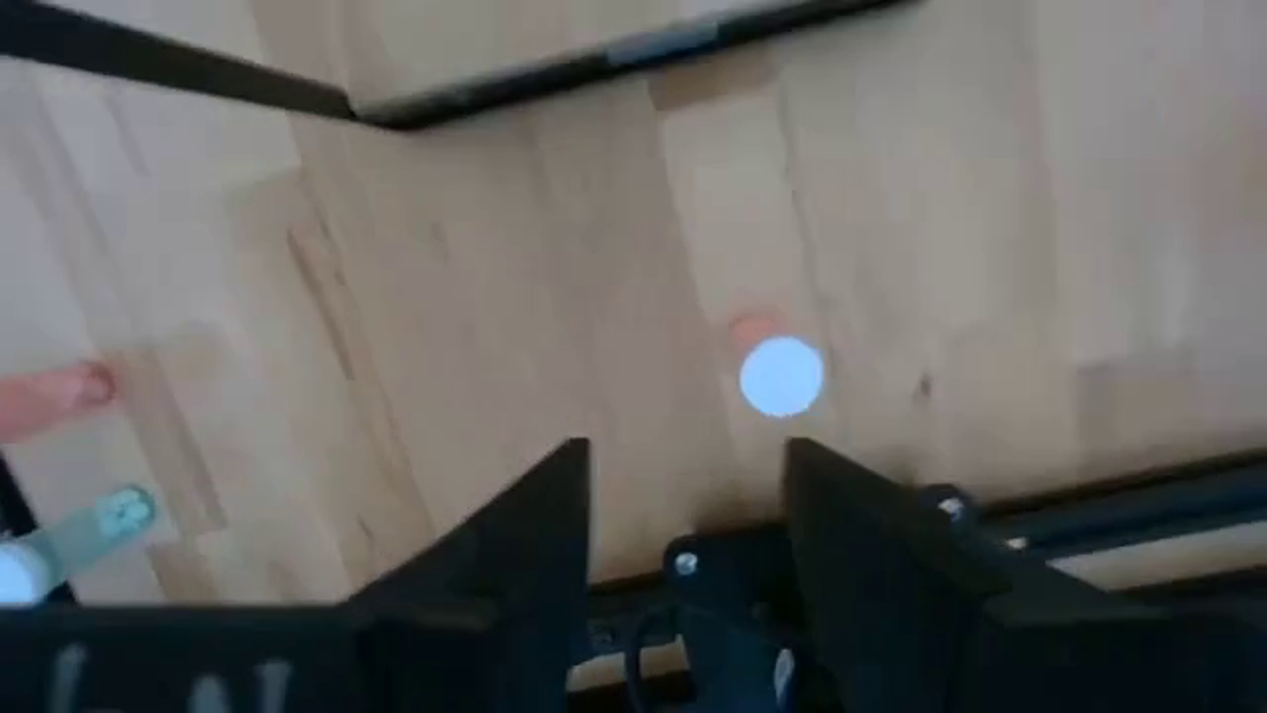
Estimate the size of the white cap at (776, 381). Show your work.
Physical size ~ 2.7 cm
Edge pixels: (752, 406), (811, 347)
Apparent size = sqrt((811 - 752)**2 + (406 - 347)**2) = 83 px
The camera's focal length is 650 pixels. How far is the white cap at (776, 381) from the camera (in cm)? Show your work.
Distance from the camera = focal length * physical size / apparent size = 650 * 2.7 / 83 = 21.1 cm
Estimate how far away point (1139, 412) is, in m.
0.266
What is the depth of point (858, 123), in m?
0.245
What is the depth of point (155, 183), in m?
0.266
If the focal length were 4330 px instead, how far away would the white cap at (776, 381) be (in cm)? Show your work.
Distance from the camera = focal length * physical size / apparent size = 4330 * 2.7 / 83 = 140.9 cm
